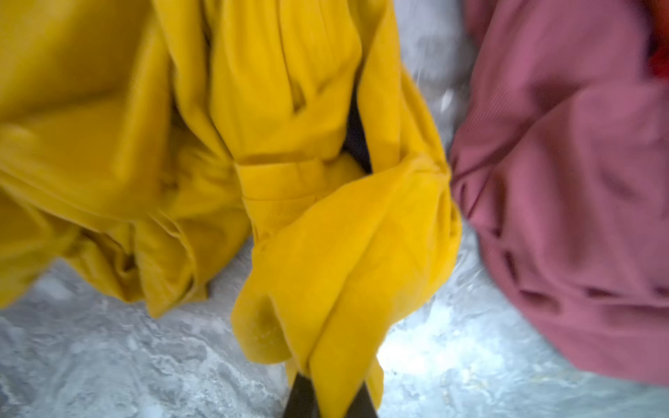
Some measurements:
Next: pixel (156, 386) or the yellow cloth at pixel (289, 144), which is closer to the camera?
The yellow cloth at pixel (289, 144) is closer to the camera.
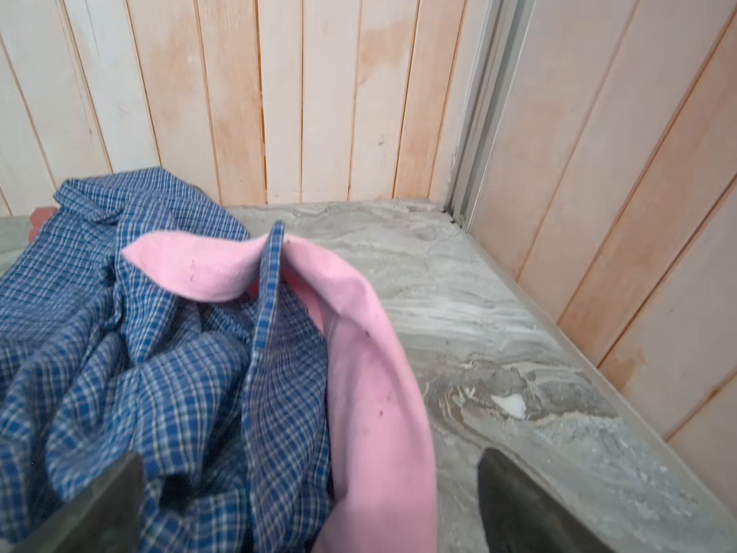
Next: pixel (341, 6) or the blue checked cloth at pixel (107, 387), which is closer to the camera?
The blue checked cloth at pixel (107, 387) is closer to the camera.
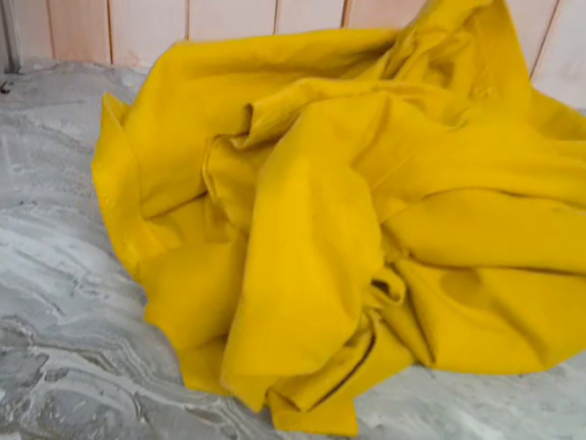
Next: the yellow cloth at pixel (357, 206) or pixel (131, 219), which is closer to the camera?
The yellow cloth at pixel (357, 206) is closer to the camera.
